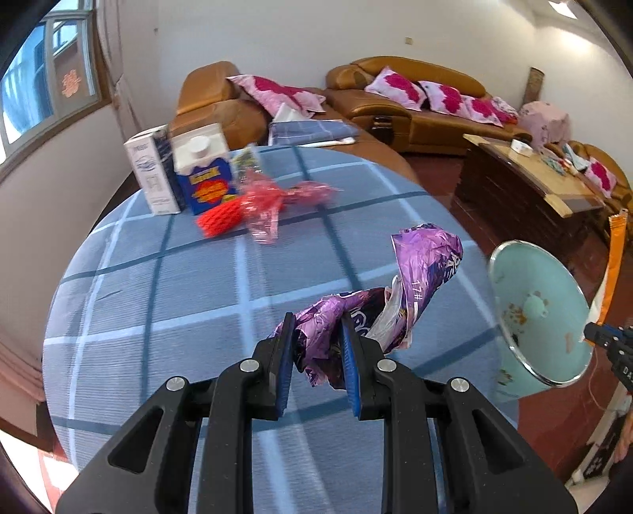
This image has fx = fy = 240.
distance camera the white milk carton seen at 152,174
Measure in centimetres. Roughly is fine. I'd estimate 26 cm.
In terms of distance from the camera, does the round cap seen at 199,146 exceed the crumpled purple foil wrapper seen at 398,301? Yes.
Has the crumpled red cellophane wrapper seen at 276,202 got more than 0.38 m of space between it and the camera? No.
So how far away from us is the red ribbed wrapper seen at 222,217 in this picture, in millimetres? That's 262 mm.
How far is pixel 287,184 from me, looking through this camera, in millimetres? I'd say 346 mm.
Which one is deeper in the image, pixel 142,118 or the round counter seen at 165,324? Pixel 142,118 is more distant.
